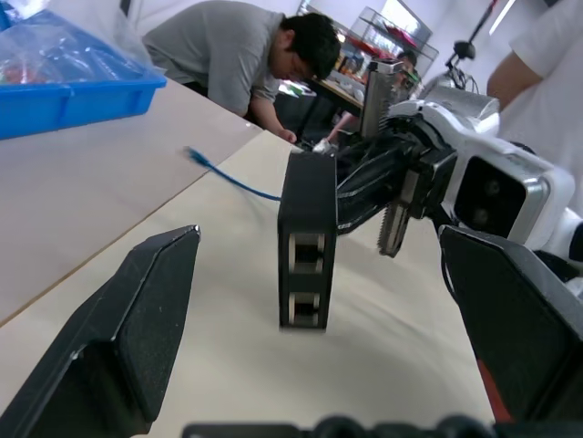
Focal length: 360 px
**Who's closer to the camera, the spot at pixel column 66, row 68 or the spot at pixel column 141, row 413?**
the spot at pixel column 141, row 413

**Estimate the real-world distance between the spot at pixel column 402, row 360 and the spot at pixel column 66, row 68. A rough figure will do.**
roughly 49 cm

**Is the distance from the camera to the spot at pixel column 116, row 276 smaller than the distance from the camera to the spot at pixel column 128, row 51?**
yes

